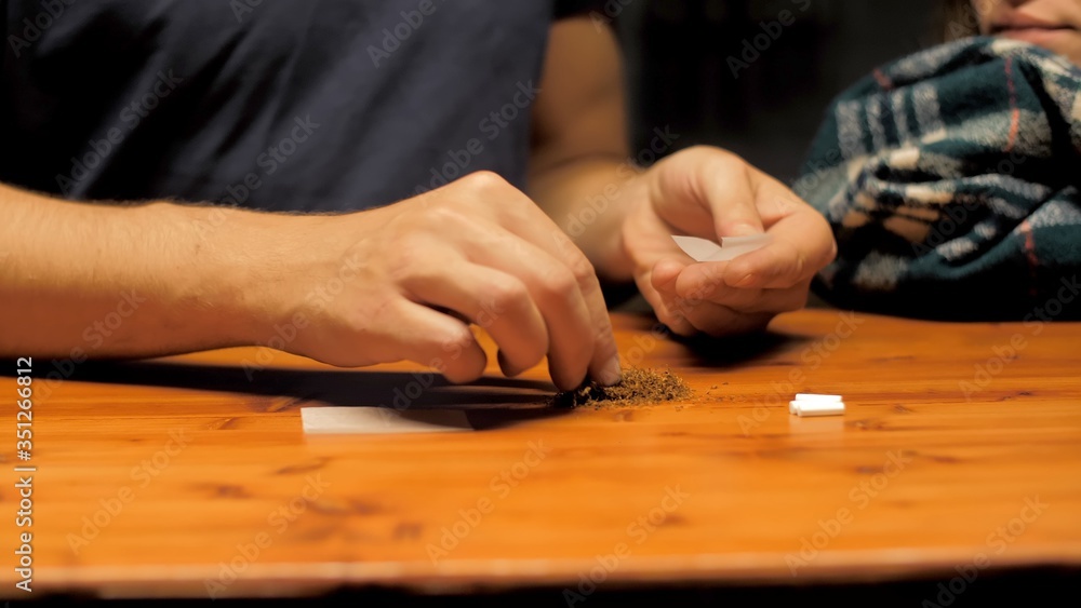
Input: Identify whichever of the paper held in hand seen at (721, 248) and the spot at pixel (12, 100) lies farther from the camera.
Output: the spot at pixel (12, 100)
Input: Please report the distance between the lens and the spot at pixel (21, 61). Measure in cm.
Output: about 82 centimeters
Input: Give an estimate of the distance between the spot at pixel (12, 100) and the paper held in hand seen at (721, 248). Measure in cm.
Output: about 46 centimeters
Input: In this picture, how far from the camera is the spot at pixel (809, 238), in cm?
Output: about 73 centimeters
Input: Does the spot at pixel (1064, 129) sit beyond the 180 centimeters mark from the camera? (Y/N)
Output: N
